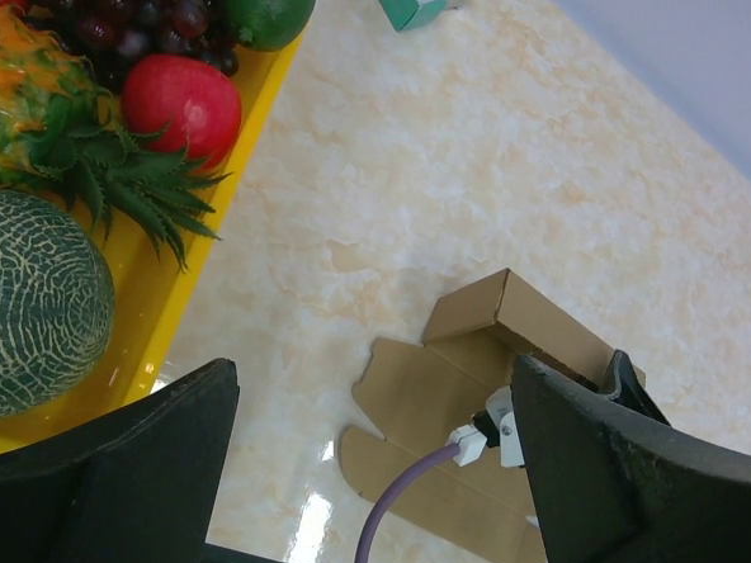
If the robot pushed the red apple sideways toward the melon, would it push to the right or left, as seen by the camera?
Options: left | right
left
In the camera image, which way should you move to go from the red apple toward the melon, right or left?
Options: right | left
left
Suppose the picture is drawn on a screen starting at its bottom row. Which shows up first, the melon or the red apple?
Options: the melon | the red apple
the melon
